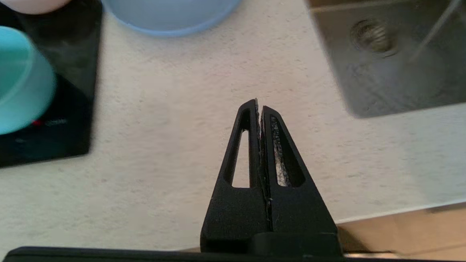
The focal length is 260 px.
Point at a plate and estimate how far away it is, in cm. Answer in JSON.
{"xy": [173, 1], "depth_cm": 38.0}
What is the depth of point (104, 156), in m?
0.288
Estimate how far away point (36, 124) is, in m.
0.303
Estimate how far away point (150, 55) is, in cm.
34.1
